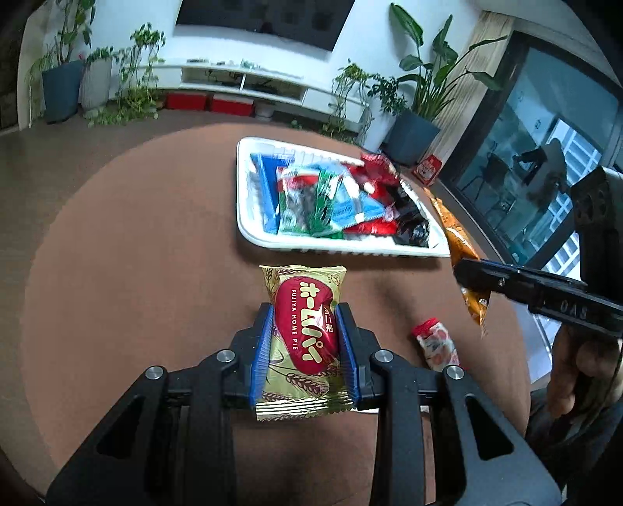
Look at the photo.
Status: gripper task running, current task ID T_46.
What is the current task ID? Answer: T_46
I want to know how far the round brown table at pixel column 156, row 241 is from the camera. Answer: I'd estimate 17.6 centimeters.
Estimate how far from the lens the white plastic tray at pixel column 249, row 218 is. Answer: About 19.5 centimeters.
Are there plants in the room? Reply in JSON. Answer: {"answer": "yes"}
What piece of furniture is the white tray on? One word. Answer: Table
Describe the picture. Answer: A black gripper holds a gold and red snack packet over a round brown table with a white tray of colorful packets, in a room with potted plants and a wall-mounted screen.
The small red-and-white packet at pixel column 436, row 343 vs the surface at column 229, row 338, which is nearer the lens? Answer: The surface at column 229, row 338, it seems.
